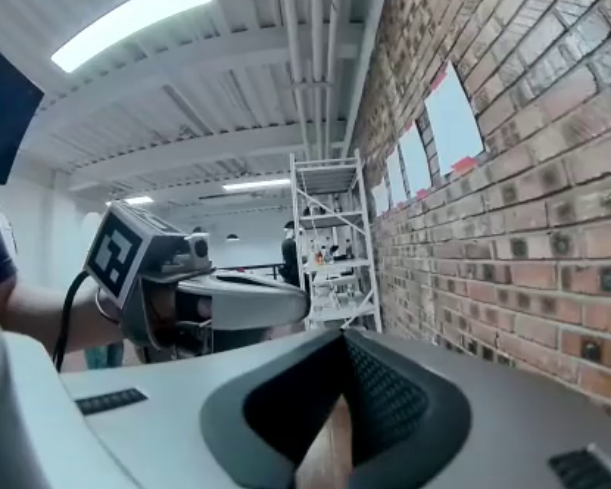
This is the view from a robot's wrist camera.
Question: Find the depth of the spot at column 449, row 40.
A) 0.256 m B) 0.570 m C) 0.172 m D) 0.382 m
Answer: D)

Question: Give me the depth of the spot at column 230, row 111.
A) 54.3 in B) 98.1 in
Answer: B)

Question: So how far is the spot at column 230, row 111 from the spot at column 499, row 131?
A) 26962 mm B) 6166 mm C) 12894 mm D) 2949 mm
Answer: D)

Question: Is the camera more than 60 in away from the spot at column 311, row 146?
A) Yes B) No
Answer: A)

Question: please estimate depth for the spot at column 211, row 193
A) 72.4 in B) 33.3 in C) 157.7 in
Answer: C)

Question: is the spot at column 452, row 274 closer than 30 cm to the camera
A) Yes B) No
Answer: B)

